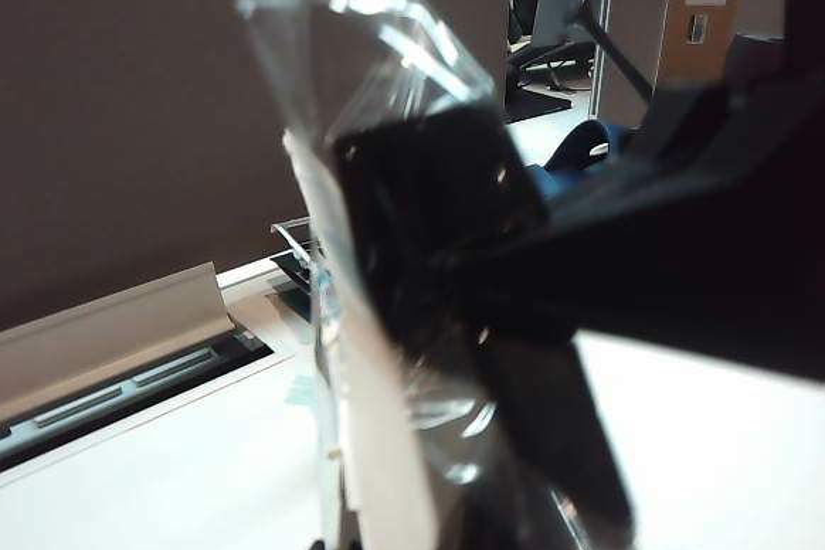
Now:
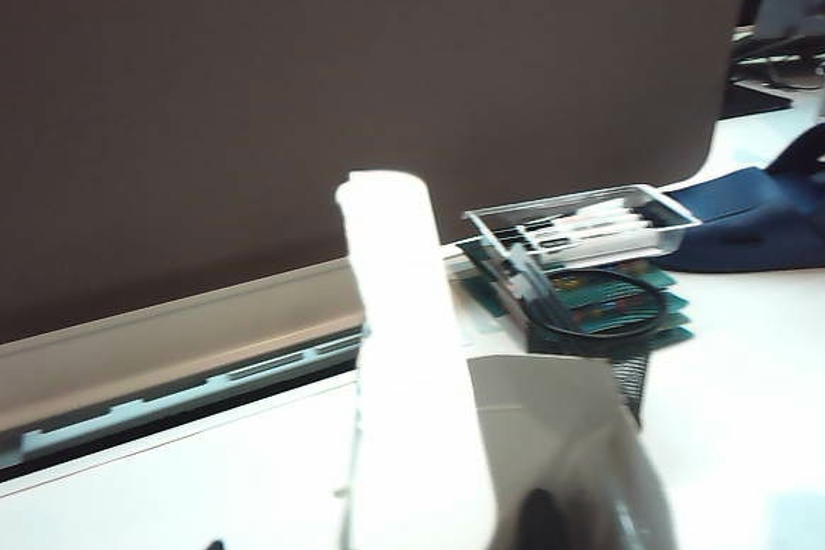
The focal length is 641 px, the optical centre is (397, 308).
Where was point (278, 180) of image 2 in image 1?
[62, 207]
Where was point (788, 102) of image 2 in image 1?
[569, 103]
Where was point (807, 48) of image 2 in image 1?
[580, 54]
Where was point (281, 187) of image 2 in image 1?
[66, 214]
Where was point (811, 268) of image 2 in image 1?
hidden
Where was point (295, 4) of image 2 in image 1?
[58, 20]
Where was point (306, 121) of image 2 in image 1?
[87, 142]
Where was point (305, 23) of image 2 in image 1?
[72, 39]
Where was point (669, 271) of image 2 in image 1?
hidden
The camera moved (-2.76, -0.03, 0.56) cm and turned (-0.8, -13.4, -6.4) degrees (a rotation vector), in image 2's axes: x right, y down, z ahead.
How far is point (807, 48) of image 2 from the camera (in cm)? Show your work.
In image 1: (580, 54)
Lens distortion: small
With the camera's turn undone = (580, 54) rotated by (0.8, 13.4, 6.4) degrees = (791, 49)
Parallax in x = 791 - 807 = -16 px
Pixels from centre = 791 - 397 = 394 px
Depth = (focal length · move right - pixels from centre · move ahead) / parallax = (641 · (-2.76) - 394 · 0.56) / (-16) = (-1769.16 - 220.64) / (-16) = -1989.8 / (-16) = 124.4 cm
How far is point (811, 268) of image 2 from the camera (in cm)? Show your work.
In image 1: hidden, so can't triangulate
Depth by eye ≈ 62.2 cm
